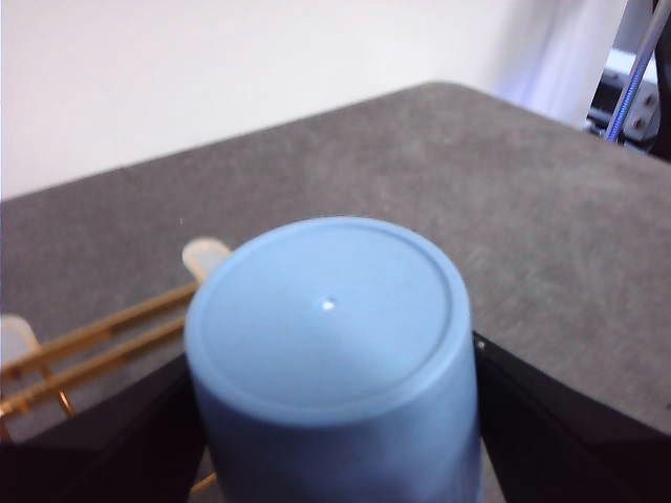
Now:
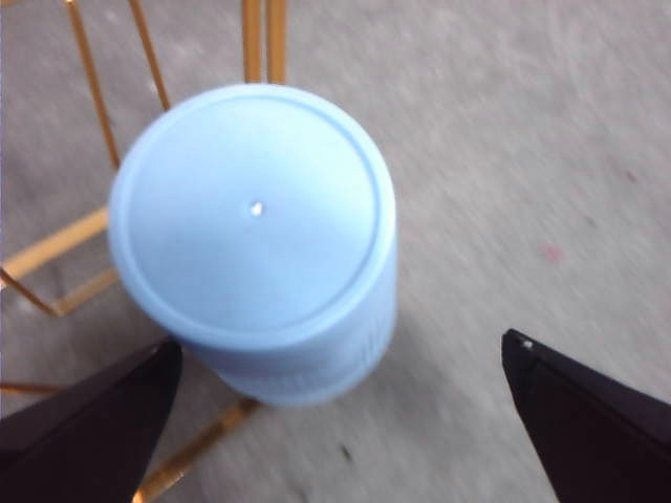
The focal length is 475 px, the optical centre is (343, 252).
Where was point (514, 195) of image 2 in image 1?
hidden
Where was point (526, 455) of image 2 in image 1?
out of view
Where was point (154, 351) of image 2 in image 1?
on the gripper
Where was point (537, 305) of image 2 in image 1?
out of view
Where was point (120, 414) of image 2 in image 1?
on the gripper
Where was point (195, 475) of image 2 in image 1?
out of view
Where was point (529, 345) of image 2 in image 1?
on the gripper
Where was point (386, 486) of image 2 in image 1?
out of view
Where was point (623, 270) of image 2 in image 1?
out of view
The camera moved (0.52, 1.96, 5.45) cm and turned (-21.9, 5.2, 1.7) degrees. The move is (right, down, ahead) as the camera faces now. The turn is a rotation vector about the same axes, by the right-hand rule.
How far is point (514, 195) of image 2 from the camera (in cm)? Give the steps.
In image 1: hidden, so can't triangulate
Estimated depth: about 29.5 cm
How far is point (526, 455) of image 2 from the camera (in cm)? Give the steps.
In image 1: out of view, so can't triangulate
Estimated depth: about 21.9 cm
